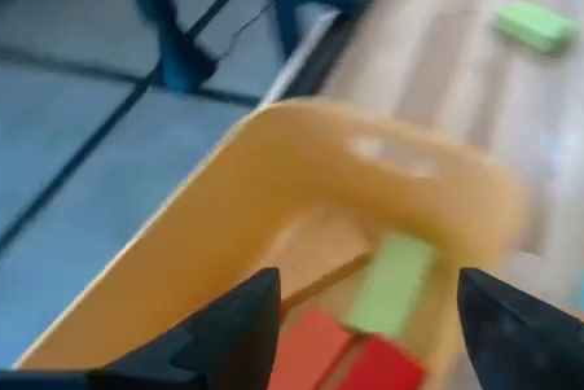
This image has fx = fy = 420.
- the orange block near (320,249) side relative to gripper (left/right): left
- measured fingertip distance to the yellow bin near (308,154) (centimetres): 14.4
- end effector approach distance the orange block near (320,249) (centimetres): 12.0
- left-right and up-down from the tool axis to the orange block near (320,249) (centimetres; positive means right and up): [-1.9, -4.3]
